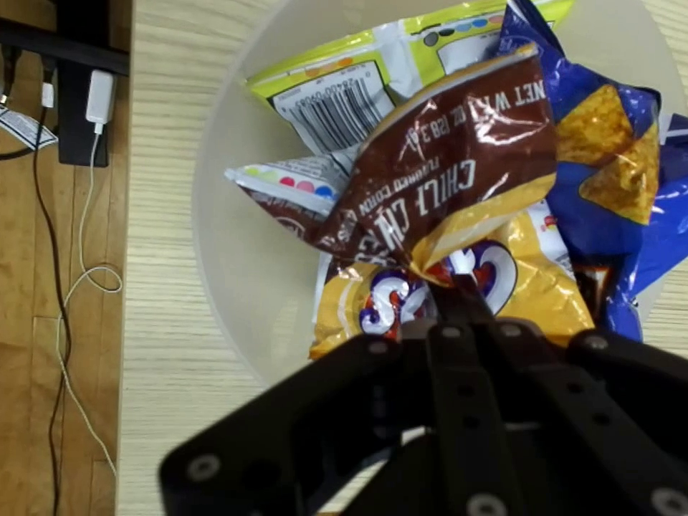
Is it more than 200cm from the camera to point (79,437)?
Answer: No
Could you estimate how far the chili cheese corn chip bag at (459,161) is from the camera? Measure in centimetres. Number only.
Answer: 14.7
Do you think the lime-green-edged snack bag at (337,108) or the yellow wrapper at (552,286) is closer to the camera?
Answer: yellow wrapper
